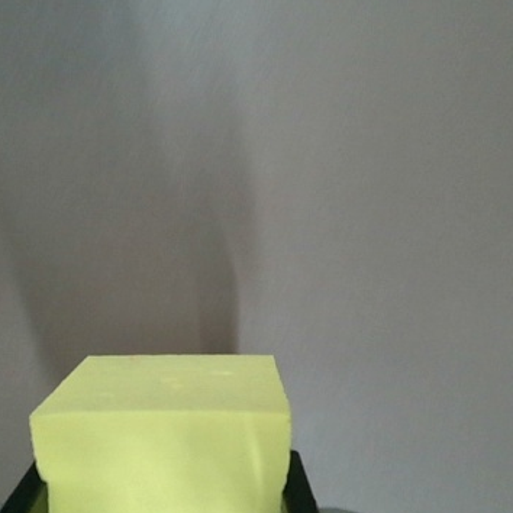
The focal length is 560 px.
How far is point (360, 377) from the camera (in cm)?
22.8
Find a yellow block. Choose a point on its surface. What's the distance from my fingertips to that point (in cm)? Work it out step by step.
Where the fingertips would meet: pixel (169, 496), depth: about 16.4 cm
Yellow block: pixel (163, 451), depth: about 12.9 cm
Forward = object depth - fingertip depth = 12.9 - 16.4 = -3.5 cm
Right of the fingertips: about 0.1 cm
Down from the fingertips: about -2.4 cm
Total distance = sqrt(forward^2 + right^2 + down^2) = sqrt((-3.5)^2 + 0.1^2 + (-2.4)^2) = 4.2 cm
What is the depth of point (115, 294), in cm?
21.8
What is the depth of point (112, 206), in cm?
21.2
